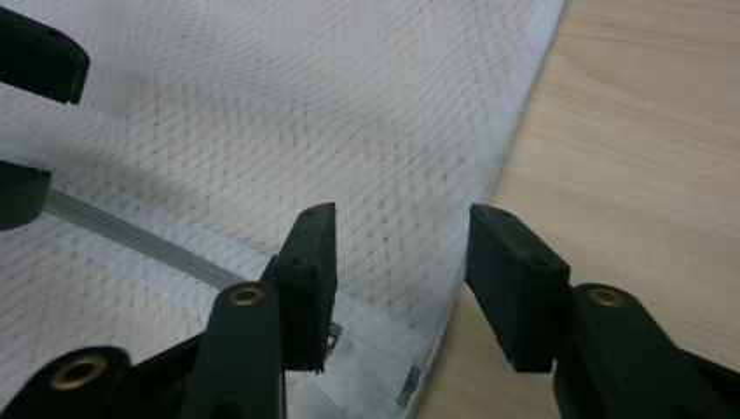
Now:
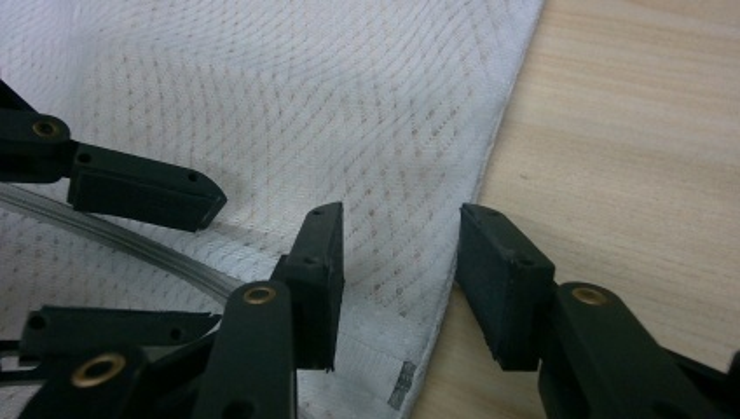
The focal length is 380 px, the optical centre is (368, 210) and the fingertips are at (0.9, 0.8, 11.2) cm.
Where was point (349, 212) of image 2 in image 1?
[367, 237]
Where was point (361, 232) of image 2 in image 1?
[377, 255]
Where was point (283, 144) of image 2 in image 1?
[309, 173]
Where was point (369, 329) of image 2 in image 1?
[383, 338]
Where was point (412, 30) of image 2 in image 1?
[427, 86]
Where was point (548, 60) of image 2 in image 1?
[538, 122]
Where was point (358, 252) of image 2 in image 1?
[373, 272]
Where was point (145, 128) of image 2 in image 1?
[182, 148]
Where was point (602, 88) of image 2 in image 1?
[580, 150]
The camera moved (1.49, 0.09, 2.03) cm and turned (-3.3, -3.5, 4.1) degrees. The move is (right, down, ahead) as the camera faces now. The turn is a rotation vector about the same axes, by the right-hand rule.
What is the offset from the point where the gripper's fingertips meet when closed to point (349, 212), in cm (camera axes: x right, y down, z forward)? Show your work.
Match in image 1: (367, 237)
Lens distortion: small
Corrected for the turn = (367, 237) rotated by (3.3, 3.5, -4.1) degrees = (391, 214)
Parallax in x = 391 − 349 = 42 px
Pixels from centre = 391 − 368 = 23 px
Depth = (focal length × move right − pixels from centre × move ahead) ÷ parallax = (380 × 1.49 − 23 × 2.03) ÷ 42 = (566.2 − 46.69) ÷ 42 = 519.51 ÷ 42 = 12.4 cm
Right of the camera = (x − centre x) × depth ÷ focal length = (349 − 368) × 12.4 ÷ 380 = -0.6 cm
Down from the camera = (y − centre y) × depth ÷ focal length = (212 − 210) × 12.4 ÷ 380 = 0.1 cm
Offset = (right, down, depth) − fingertips = (-0.6, 0.1, 12.4) − (0.9, 0.8, 11.2) = (-1.5, -0.7, 1.2) cm
Is that point where the fingertips would close? maybe
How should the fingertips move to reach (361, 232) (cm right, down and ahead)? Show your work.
Match in image 1: (377, 255)
Lens distortion: small
Corrected for the turn = (377, 255) rotated by (3.3, 3.5, -4.1) degrees = (403, 231)
Parallax in x = 403 − 361 = 42 px
Pixels from centre = 403 − 368 = 35 px
Depth = (focal length × move right − pixels from centre × move ahead) ÷ parallax = (380 × 1.49 − 35 × 2.03) ÷ 42 = (566.2 − 71.05) ÷ 42 = 495.15 ÷ 42 = 11.8 cm
Right of the camera = (x − centre x) × depth ÷ focal length = (361 − 368) × 11.8 ÷ 380 = -0.2 cm
Down from the camera = (y − centre y) × depth ÷ focal length = (232 − 210) × 11.8 ÷ 380 = 0.7 cm
Offset = (right, down, depth) − fingertips = (-0.2, 0.7, 11.8) − (0.9, 0.8, 11.2) = (-1.1, -0.1, 0.6) cm
Is that point where the fingertips would close? maybe
